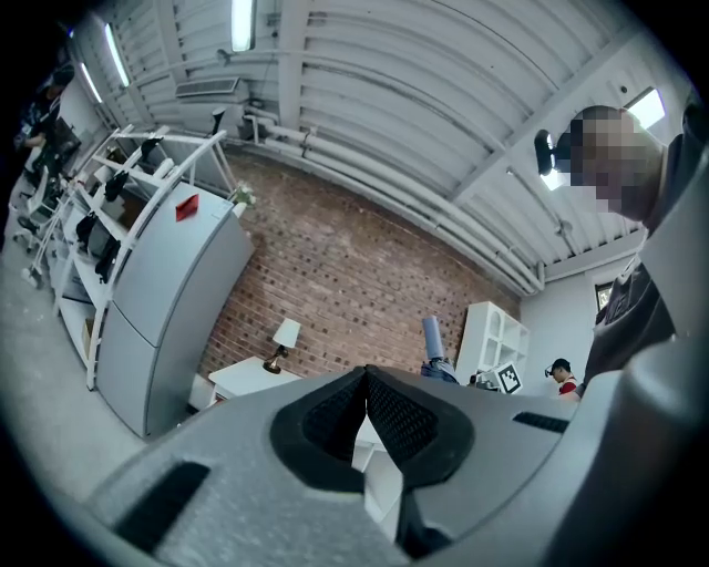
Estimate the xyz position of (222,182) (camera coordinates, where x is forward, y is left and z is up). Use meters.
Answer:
(1.078, 1.161, 0.882)

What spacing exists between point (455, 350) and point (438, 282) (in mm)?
718

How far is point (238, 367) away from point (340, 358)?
720 mm

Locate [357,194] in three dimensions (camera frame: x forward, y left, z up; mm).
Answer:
(1622, -4, 939)

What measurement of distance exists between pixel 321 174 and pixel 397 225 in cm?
95.4

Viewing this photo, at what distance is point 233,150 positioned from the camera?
140.3 centimetres

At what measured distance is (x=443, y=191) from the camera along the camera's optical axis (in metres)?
1.55

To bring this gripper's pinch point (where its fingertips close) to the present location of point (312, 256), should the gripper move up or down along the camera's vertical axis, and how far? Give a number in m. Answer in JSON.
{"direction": "up", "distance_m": 0.287}

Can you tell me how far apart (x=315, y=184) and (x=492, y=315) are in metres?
2.17

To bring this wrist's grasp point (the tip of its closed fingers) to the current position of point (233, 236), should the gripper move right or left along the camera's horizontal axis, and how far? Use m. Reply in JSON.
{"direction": "left", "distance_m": 0.752}

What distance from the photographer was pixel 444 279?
1.64m

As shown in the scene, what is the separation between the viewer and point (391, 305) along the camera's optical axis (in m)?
1.44

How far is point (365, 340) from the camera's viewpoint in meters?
1.31

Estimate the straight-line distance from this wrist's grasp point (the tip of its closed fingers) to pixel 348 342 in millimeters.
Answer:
1241

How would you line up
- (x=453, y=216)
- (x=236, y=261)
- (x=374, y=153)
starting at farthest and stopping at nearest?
(x=374, y=153) → (x=453, y=216) → (x=236, y=261)

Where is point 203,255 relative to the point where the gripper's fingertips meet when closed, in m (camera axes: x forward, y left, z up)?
(0.563, 0.793, 0.202)

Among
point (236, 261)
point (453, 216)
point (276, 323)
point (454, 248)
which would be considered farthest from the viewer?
point (454, 248)

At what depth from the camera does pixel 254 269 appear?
122.3 centimetres

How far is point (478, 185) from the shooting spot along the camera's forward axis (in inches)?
44.46

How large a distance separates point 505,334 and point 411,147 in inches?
82.78

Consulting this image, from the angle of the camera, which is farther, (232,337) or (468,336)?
(468,336)

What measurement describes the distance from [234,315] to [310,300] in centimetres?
61.5

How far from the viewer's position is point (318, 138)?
1152mm

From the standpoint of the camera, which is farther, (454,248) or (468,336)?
(454,248)

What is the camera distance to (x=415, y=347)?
1401mm

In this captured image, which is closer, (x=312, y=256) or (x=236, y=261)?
(x=236, y=261)

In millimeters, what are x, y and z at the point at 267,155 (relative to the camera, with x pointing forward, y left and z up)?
(1484, 1009, 1457)
